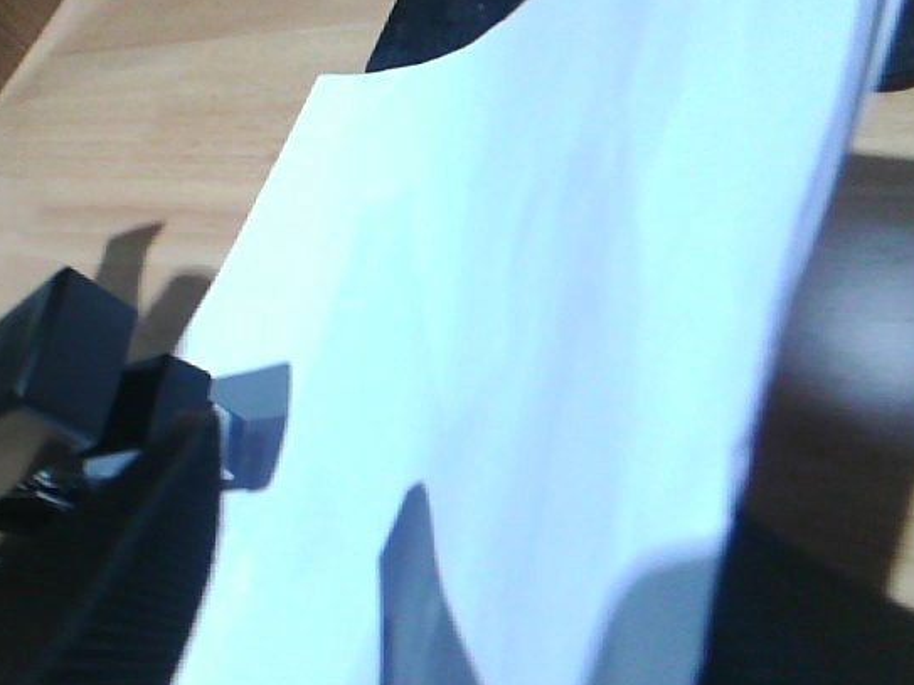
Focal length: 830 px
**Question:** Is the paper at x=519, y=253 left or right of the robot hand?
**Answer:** right

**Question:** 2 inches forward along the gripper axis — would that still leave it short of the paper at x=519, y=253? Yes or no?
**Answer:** yes

